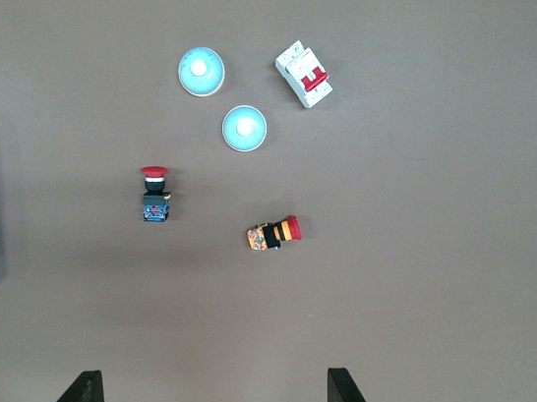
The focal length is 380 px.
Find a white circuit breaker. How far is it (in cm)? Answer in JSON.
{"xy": [298, 63], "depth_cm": 46.8}
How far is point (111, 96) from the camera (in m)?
0.544
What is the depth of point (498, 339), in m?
0.632
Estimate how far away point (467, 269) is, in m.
0.601
